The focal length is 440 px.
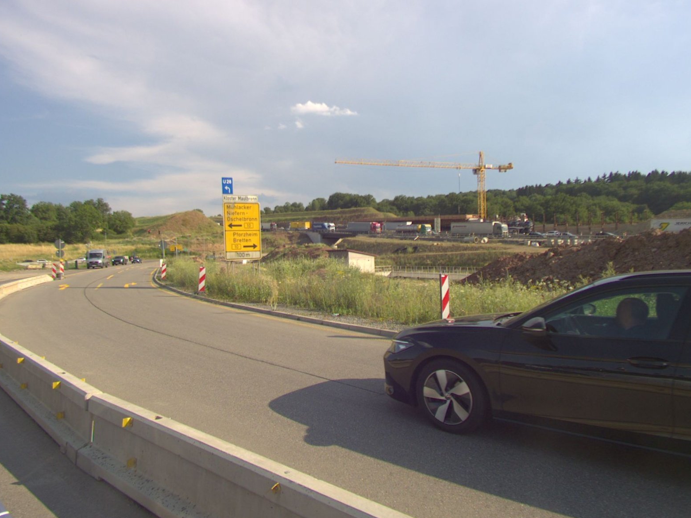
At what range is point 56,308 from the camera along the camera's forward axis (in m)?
14.4

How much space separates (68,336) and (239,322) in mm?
3886

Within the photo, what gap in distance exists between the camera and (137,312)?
1348 centimetres

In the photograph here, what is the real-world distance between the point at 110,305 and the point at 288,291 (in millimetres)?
6584

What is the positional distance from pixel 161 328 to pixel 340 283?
696 cm

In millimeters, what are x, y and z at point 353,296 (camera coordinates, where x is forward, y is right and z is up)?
(13230, 212, -1083)

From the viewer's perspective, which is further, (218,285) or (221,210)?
(221,210)

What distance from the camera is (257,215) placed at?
23562 mm

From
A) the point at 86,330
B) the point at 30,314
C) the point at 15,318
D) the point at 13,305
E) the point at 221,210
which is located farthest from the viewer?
the point at 221,210

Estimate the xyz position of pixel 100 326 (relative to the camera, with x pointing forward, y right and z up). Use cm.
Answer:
(1046, -604, -161)

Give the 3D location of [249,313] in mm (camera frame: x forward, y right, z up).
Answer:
(13226, -2935, -1622)

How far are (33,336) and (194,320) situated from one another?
3.88 metres

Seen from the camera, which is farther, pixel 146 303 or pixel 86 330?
pixel 146 303

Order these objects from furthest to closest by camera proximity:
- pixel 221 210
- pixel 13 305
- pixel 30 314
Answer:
1. pixel 221 210
2. pixel 13 305
3. pixel 30 314

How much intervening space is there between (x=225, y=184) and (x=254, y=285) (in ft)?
25.7

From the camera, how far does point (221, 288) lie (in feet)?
63.0

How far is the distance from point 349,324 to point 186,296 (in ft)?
36.5

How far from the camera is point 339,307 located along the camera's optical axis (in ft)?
42.6

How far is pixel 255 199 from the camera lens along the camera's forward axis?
23.5 m

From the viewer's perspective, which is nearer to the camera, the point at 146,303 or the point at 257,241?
the point at 146,303

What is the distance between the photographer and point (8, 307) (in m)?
14.6

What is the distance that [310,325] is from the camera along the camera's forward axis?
36.2 ft

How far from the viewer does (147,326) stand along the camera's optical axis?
35.0 ft
